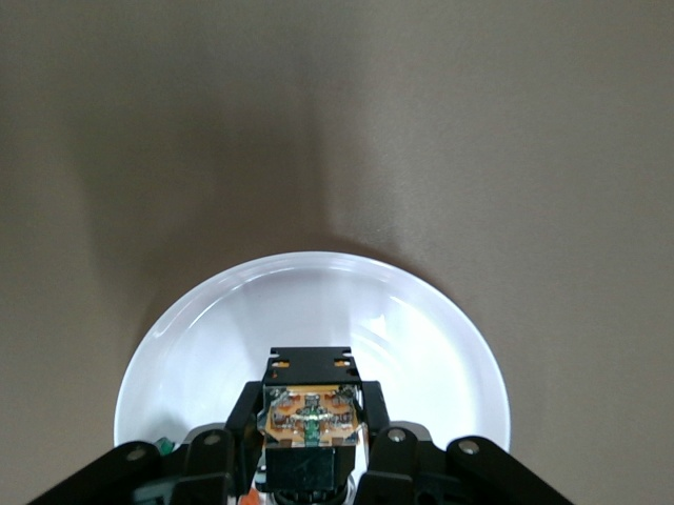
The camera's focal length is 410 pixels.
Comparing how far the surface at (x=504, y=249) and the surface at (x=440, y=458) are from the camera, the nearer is the surface at (x=440, y=458).
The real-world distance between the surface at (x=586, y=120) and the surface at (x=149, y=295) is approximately 22.0 centimetres.
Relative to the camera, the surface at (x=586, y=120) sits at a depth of 18.7 centimetres.
